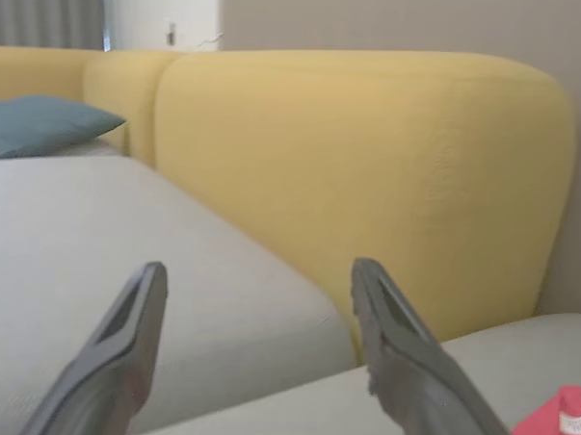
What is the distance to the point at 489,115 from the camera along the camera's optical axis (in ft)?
1.930

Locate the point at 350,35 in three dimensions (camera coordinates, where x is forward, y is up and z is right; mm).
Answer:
(1152, 437, 141)

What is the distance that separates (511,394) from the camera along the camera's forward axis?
436 mm

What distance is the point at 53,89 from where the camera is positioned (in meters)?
2.362

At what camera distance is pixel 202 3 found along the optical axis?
1.809m

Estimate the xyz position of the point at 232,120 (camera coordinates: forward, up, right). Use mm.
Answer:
(1002, 205, -124)

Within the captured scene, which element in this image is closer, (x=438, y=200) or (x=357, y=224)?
(x=438, y=200)

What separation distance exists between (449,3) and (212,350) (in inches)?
30.37

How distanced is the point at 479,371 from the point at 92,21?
3.476m

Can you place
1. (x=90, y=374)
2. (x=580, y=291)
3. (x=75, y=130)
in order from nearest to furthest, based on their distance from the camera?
(x=90, y=374) < (x=580, y=291) < (x=75, y=130)

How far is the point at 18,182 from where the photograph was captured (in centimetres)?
103.4

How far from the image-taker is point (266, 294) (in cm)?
64.0

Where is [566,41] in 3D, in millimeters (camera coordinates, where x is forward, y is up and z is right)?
(740, 266, 415)

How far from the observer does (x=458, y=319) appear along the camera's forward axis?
659 mm

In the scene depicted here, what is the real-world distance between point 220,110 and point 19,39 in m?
2.698

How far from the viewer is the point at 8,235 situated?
2.375ft

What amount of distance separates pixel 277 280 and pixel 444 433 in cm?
63.1

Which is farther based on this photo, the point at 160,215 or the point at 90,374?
the point at 160,215

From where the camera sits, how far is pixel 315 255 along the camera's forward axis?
0.764m

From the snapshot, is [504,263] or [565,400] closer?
[565,400]

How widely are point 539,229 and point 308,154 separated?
0.355 meters

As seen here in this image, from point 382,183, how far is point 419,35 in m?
0.490

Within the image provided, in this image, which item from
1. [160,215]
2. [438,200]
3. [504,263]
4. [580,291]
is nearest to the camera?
[438,200]
